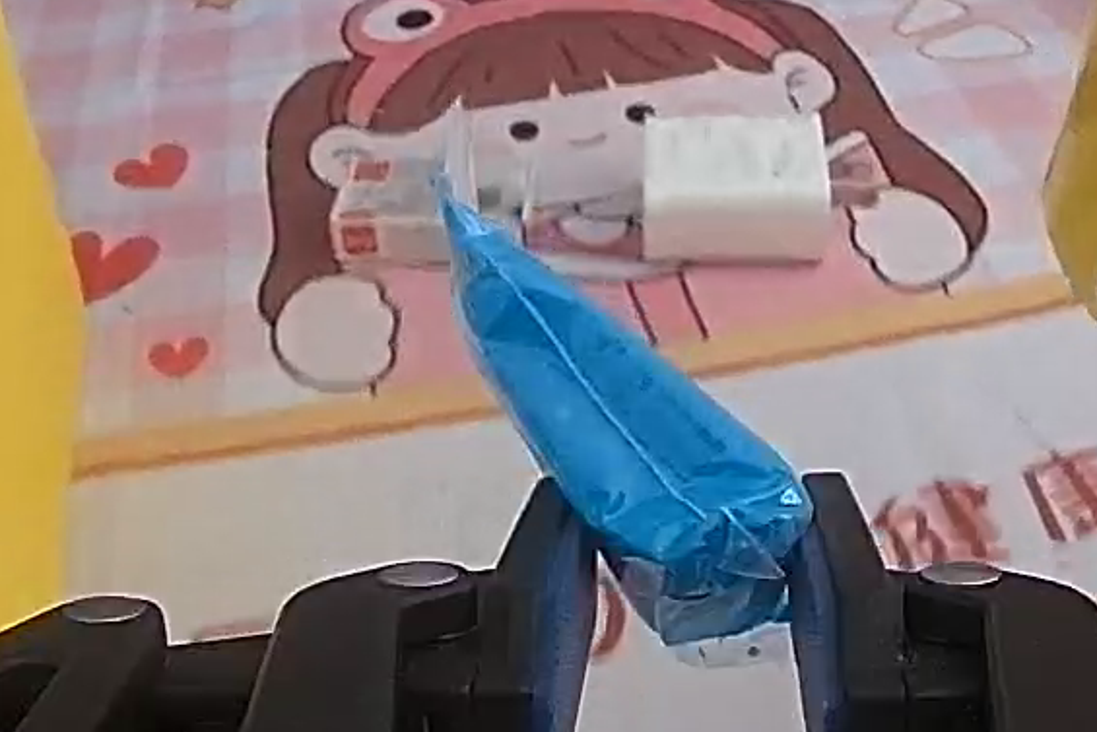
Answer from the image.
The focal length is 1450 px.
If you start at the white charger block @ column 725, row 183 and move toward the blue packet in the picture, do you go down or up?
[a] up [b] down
b
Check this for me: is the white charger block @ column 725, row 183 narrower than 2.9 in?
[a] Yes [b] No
a
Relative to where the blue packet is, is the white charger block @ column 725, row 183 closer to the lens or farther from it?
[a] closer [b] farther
b
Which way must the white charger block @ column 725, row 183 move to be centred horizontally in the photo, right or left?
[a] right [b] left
b
